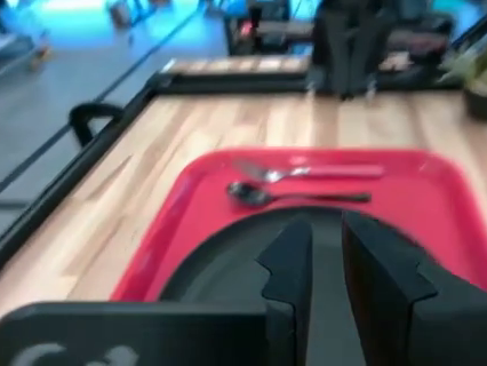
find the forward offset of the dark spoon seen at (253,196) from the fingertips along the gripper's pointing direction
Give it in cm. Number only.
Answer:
31.3
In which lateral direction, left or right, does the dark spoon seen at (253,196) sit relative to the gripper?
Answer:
left
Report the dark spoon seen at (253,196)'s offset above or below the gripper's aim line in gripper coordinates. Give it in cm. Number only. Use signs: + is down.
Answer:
13.4
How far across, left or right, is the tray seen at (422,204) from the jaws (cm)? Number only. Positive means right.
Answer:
14.2
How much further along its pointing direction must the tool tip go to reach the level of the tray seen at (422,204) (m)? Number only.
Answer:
0.292
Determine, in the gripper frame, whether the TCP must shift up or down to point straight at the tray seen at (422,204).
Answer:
down
